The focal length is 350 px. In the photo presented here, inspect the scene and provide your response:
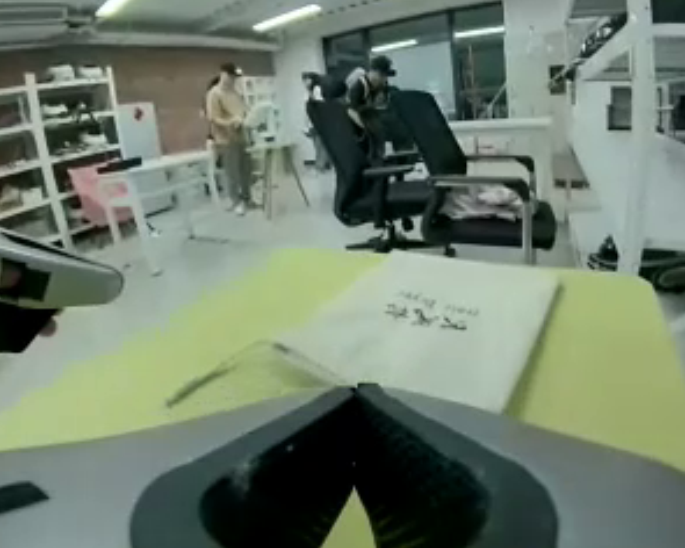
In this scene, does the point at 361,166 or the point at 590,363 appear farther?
the point at 361,166

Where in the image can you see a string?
(224, 368)

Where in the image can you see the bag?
[433, 323]

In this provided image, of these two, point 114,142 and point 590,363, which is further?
point 114,142

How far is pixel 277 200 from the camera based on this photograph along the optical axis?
4149mm

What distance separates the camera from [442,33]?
159.94 inches

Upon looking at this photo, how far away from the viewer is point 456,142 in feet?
4.853

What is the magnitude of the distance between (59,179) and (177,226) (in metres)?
1.554

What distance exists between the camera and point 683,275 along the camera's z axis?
96.7 cm

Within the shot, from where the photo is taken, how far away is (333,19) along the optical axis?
4.362 metres

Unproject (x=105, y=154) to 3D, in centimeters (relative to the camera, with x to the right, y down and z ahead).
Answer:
(-293.6, -137.2, 370.3)

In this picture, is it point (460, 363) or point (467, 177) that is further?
point (467, 177)

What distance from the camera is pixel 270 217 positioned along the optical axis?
351.6 cm

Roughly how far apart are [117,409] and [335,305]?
0.277m

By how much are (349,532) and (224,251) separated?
2743 mm

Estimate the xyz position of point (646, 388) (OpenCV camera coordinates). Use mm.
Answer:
(257, 109, 242)

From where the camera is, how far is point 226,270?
94.03 inches

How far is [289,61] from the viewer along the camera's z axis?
4.844 metres

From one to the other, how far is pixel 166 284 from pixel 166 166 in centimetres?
81.5
